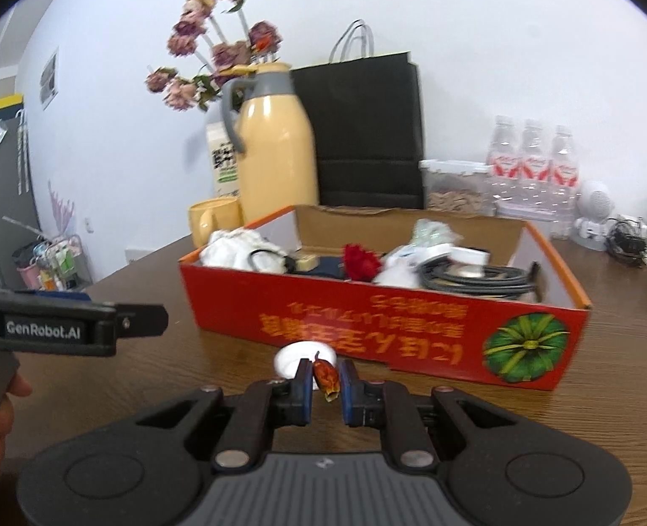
camera-to-spot at (233, 161) distance ... 61.9 centimetres.
distance from camera to the spot at (233, 199) ... 54.8 centimetres.
sensor-to-spot at (210, 37) distance ... 69.0 centimetres.
depth to the spot at (264, 390) ... 8.5 centimetres.
Euclidean the spot at (137, 66)–the spot at (474, 276) ... 125.5 centimetres.
the spot at (137, 66) distance from viewpoint ... 83.5 centimetres.
sensor-to-spot at (405, 179) distance ... 53.4 centimetres.
distance from camera to the spot at (474, 276) ... 22.3 centimetres.
